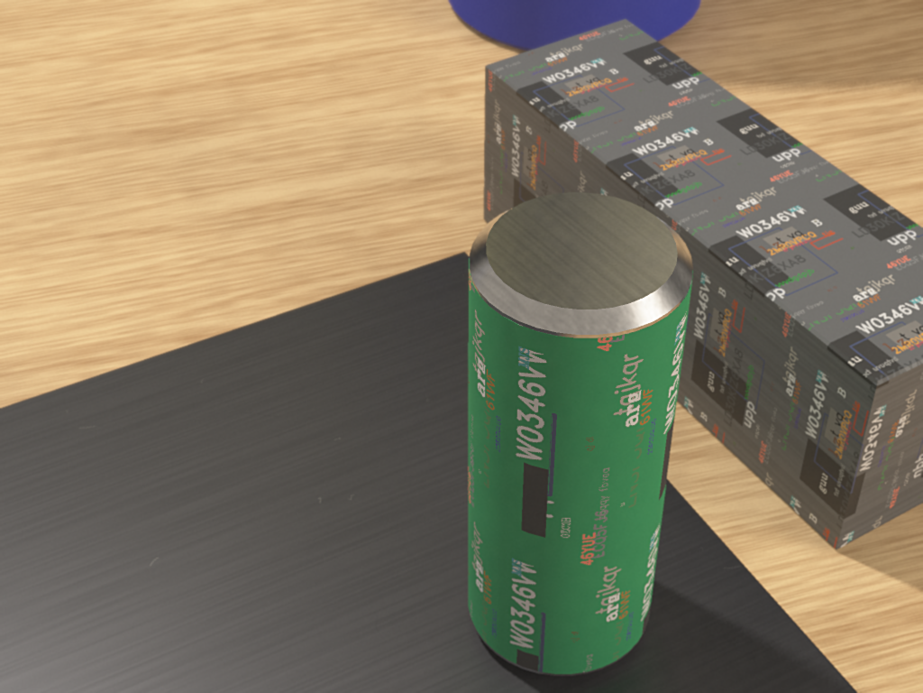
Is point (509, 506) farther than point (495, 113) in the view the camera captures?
No

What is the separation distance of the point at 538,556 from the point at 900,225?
6.63 inches

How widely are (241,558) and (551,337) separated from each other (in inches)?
6.36

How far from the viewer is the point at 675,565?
45.3cm

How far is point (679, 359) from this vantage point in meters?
0.360

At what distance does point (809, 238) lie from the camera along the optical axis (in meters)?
0.460

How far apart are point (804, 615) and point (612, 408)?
12.8cm

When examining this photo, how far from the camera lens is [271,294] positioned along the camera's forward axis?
0.551m

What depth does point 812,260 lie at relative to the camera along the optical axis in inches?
17.81

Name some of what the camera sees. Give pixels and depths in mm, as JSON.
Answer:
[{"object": "can", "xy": [571, 425], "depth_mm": 353}]

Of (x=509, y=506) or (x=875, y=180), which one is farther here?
(x=875, y=180)

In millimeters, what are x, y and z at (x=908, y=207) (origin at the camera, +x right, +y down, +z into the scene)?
(176, -55, 590)

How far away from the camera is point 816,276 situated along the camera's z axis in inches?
17.58

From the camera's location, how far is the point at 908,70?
2.191ft

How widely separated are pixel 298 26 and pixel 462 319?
0.738 feet

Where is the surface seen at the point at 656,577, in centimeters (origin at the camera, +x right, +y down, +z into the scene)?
(5.9, 6.9, 44.9)

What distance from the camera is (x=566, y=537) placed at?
1.244 ft

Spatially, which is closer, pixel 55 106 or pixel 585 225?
pixel 585 225
